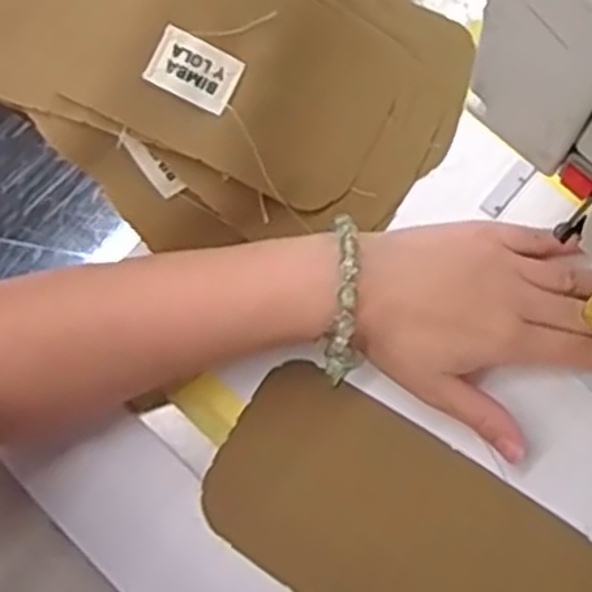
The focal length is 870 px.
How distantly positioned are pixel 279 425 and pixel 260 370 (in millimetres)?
28

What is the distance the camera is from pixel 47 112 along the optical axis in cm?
42.0

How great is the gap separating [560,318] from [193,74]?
20.6cm

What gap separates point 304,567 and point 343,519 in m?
0.028

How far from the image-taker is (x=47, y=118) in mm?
419

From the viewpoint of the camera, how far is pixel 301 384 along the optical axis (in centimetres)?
43.5

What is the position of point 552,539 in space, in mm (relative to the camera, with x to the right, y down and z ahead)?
(124, 118, 417)

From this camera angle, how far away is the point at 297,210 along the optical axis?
43.0 centimetres

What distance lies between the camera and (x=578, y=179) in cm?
29.8

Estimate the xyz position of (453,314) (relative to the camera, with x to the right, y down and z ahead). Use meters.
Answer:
(0.073, 0.009, 0.398)

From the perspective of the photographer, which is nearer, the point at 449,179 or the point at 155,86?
the point at 155,86

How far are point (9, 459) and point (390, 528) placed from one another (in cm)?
18.4

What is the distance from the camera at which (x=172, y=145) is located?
40.3cm

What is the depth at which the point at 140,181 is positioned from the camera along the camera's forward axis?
0.420 m

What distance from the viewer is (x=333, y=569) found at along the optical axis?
421mm

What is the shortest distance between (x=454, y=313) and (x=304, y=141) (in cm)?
11.1

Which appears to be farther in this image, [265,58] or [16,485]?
[16,485]

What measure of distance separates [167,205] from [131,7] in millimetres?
93

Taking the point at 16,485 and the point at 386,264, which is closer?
the point at 386,264

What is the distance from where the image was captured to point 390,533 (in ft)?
1.389

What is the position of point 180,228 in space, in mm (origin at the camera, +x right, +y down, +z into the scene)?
(-55, -33, 429)
